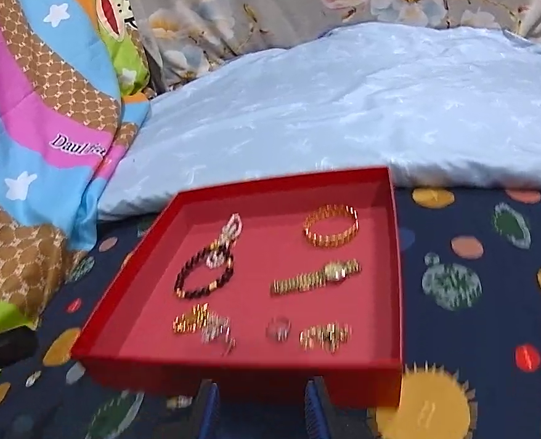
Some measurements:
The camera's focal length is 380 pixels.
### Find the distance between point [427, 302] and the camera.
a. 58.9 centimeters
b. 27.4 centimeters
b

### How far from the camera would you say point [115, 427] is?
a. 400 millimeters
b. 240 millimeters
b

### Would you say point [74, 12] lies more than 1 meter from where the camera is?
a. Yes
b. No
b

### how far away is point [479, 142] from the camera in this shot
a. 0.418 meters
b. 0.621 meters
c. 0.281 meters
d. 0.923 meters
a

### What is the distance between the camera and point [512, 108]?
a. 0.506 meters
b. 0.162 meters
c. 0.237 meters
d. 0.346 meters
a

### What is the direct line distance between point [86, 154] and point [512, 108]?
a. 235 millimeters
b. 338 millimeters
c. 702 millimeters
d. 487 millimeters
c

